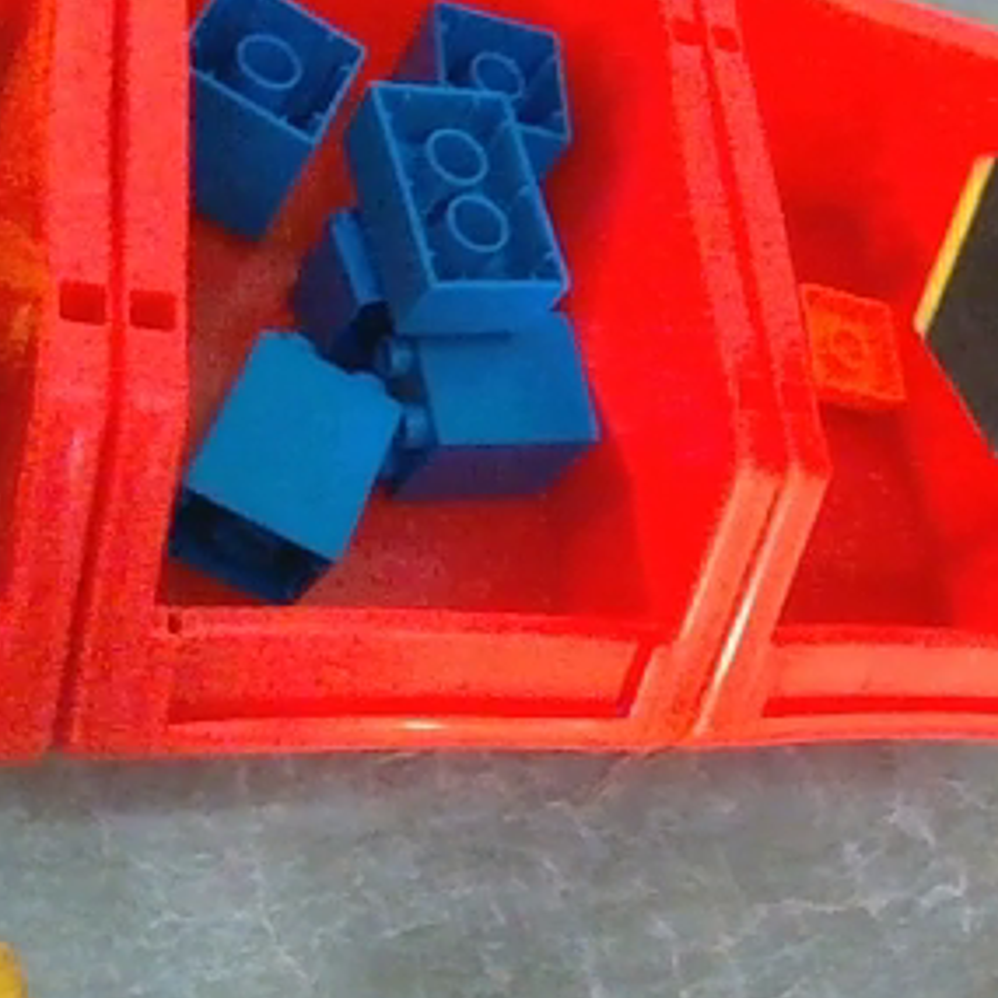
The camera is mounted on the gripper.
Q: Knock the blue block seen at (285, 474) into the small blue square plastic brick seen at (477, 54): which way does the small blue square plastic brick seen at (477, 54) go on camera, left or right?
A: right
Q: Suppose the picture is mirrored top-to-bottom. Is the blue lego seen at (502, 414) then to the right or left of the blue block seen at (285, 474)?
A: right
